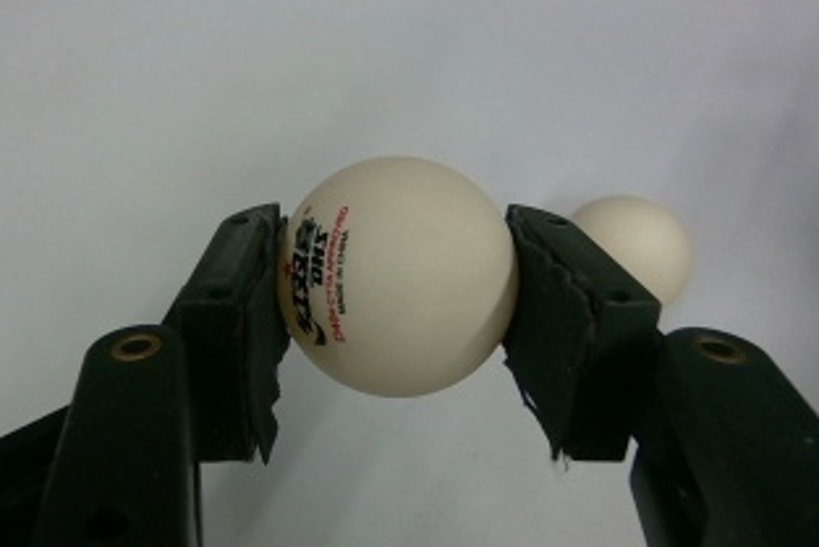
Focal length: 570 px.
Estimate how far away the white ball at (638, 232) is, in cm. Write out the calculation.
Physical span ≈ 3.4 cm
Edge pixels: (602, 199), (687, 277)
Span in the image = √((687 − 602)² + (277 − 199)²) = 115 px
Distance = focal length × physical span / span in the image = 570 × 3.4 / 115 = 16.9 cm
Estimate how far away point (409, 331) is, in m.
0.072
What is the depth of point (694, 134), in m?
0.226
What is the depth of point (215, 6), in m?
0.252
